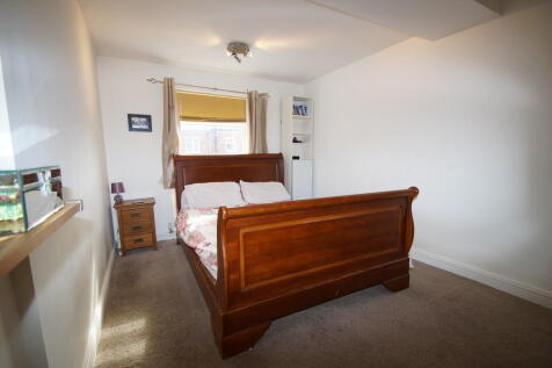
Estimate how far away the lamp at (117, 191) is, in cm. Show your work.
Opposite edges: (116, 182), (119, 203)
Physical size ≈ 26.6 cm
Size in pixels = sqrt((119 - 116)^2 + (203 - 182)^2) = 21 px
Focal length ≈ 230 px
Distance = focal length * physical size / size in pixels = 230 * 26.6 / 21 = 291.3 cm
